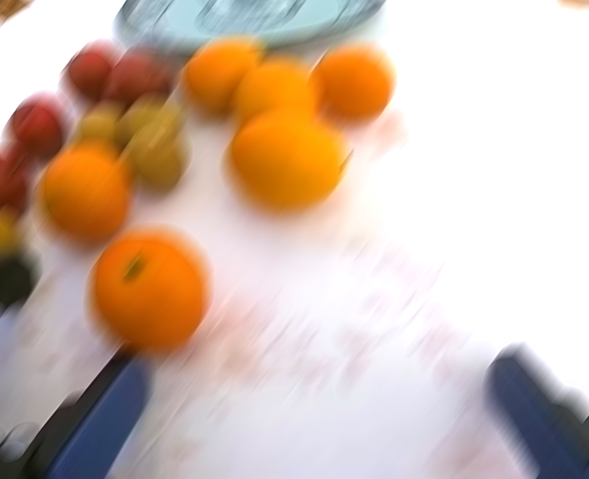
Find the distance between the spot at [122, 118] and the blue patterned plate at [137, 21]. Approximately 11 centimeters.
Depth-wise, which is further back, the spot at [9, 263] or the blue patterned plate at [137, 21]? The blue patterned plate at [137, 21].
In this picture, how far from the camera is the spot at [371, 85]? Approximately 15 centimeters.
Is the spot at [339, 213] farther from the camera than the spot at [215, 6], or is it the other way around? The spot at [215, 6].
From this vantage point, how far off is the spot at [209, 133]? Approximately 17 centimeters.
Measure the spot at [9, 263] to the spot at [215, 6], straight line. Approximately 21 centimeters.
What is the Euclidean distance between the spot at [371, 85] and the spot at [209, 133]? Approximately 7 centimeters.
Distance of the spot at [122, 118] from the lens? Approximately 16 centimeters.
